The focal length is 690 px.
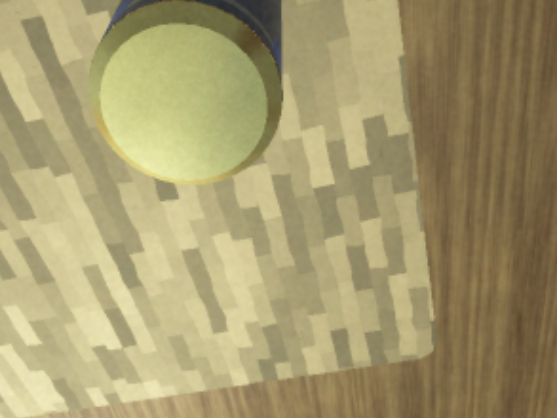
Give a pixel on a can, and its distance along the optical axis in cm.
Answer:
(196, 46), 18.0 cm

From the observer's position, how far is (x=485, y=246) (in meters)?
0.384

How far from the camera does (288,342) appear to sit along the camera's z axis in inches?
16.73

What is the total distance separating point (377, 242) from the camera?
382 mm

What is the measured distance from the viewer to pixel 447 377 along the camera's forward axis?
1.452 feet
